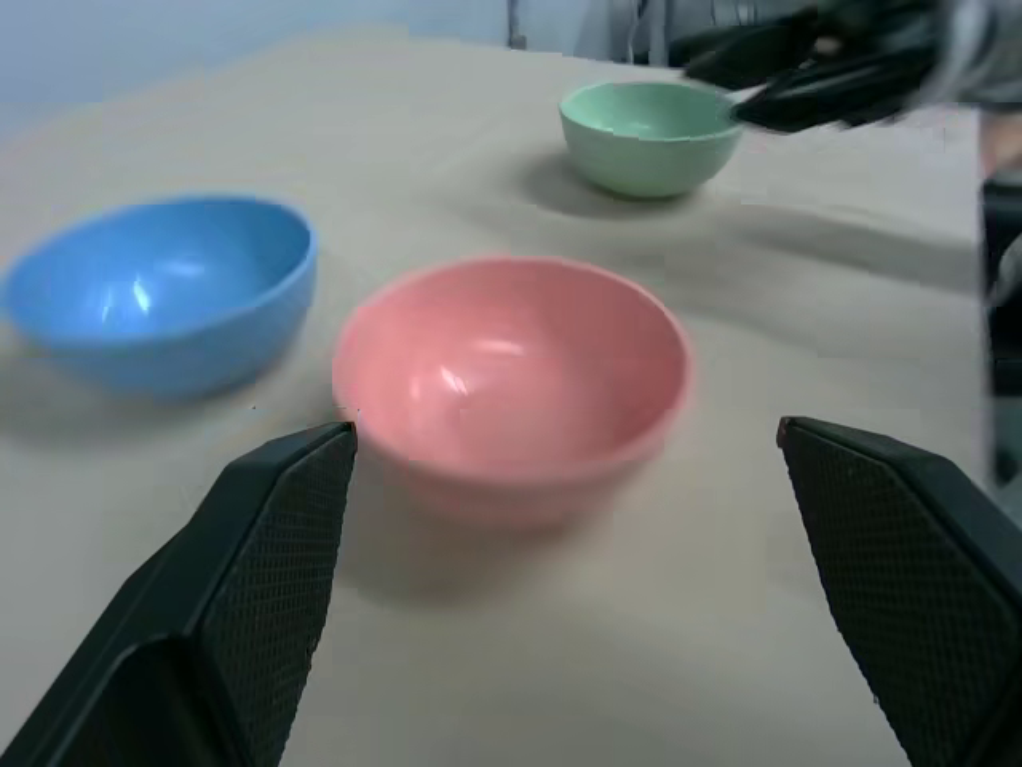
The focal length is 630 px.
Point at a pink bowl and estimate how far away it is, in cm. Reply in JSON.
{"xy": [513, 374], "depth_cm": 28.6}
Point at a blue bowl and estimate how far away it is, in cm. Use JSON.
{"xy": [162, 288], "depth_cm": 33.0}
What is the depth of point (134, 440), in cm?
26.7
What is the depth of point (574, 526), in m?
0.230
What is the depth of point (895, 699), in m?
0.072
